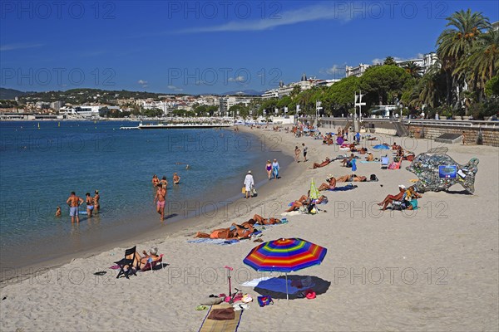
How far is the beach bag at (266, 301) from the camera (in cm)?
792.6
